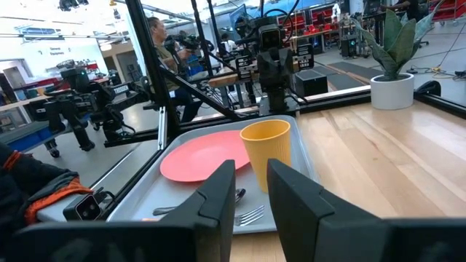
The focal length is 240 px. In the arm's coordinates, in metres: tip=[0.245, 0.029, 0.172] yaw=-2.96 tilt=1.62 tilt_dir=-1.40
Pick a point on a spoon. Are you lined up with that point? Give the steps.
Spoon: at (159, 211)
Going straight down, the gripper lands: below the picture
Gap right in the picture ~ -0.186 m
Gap up in the picture ~ 0.259 m
Picture right, in the arm's axes = (cos(yaw), sin(yaw)) = (cos(-2.96), sin(-2.96)) = (-0.984, -0.181)
Picture up, in the arm's axes = (-sin(yaw), cos(yaw)) = (0.181, -0.984)
Move = gap right * picture right + gap up * picture up = -0.186 * (-0.984, -0.181) + 0.259 * (0.181, -0.984) = (0.230, -0.221) m
New position = tip + move = (0.245, 0.029) + (0.230, -0.221) = (0.475, -0.192) m
Distance to move = sqrt(0.230**2 + (-0.221)**2) = 0.319 m
Lined up (within 0.02 m)? 0.319 >= 0.02, so no
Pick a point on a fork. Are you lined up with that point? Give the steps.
Fork: at (243, 219)
Going straight down, the gripper lands: below the picture
Gap right in the picture ~ -0.035 m
Gap up in the picture ~ 0.200 m
Picture right, in the arm's axes = (cos(yaw), sin(yaw)) = (cos(-2.96), sin(-2.96)) = (-0.984, -0.181)
Picture up, in the arm's axes = (-sin(yaw), cos(yaw)) = (0.181, -0.984)
Move = gap right * picture right + gap up * picture up = -0.035 * (-0.984, -0.181) + 0.200 * (0.181, -0.984) = (0.071, -0.190) m
New position = tip + move = (0.245, 0.029) + (0.071, -0.190) = (0.316, -0.161) m
Distance to move = sqrt(0.071**2 + (-0.190)**2) = 0.203 m
Lined up (within 0.02 m)? 0.203 >= 0.02, so no
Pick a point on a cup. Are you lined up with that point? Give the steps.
Cup: at (264, 131)
Going straight down, the gripper lands: below the picture
Gap right in the picture ~ 0.027 m
Gap up in the picture ~ 0.297 m
Picture right, in the arm's axes = (cos(yaw), sin(yaw)) = (cos(-2.96), sin(-2.96)) = (-0.984, -0.181)
Picture up, in the arm's axes = (-sin(yaw), cos(yaw)) = (0.181, -0.984)
Move = gap right * picture right + gap up * picture up = 0.027 * (-0.984, -0.181) + 0.297 * (0.181, -0.984) = (0.027, -0.297) m
New position = tip + move = (0.245, 0.029) + (0.027, -0.297) = (0.272, -0.268) m
Distance to move = sqrt(0.027**2 + (-0.297)**2) = 0.298 m
Lined up (within 0.02 m)? 0.298 >= 0.02, so no
